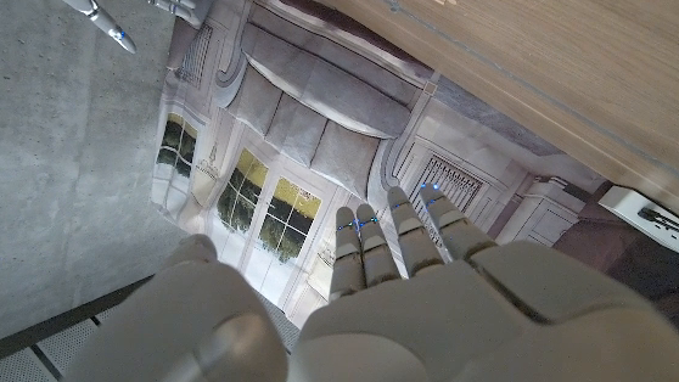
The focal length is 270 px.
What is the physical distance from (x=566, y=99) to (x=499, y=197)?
354mm

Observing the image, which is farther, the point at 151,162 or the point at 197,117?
the point at 151,162

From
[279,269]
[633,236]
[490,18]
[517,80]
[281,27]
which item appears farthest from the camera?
[279,269]

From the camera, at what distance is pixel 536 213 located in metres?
0.66

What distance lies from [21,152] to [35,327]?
726 millimetres

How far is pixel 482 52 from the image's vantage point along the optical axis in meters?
0.40

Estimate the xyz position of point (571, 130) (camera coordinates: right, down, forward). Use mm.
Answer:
(390, -92, 458)

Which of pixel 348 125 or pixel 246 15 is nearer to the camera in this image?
pixel 348 125

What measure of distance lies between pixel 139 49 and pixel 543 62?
3.644 feet

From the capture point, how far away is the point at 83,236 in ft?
3.51

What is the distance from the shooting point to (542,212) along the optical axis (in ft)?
2.16

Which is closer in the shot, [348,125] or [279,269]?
[348,125]

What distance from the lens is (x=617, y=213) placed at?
1.798 ft

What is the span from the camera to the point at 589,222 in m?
0.63

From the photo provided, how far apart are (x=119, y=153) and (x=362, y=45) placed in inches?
37.98

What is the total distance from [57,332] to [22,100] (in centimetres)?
88.1

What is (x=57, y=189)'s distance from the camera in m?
0.91

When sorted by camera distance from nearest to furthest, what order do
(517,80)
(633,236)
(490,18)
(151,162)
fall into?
(490,18)
(517,80)
(633,236)
(151,162)

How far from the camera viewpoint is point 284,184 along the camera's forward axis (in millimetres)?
846

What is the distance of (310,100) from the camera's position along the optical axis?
78.5cm

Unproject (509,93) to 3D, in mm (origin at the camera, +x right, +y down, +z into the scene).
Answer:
(301, -158, 487)

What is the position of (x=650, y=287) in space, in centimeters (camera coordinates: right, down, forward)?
(69.4, 19.9, 58.5)

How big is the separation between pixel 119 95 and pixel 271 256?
0.71m
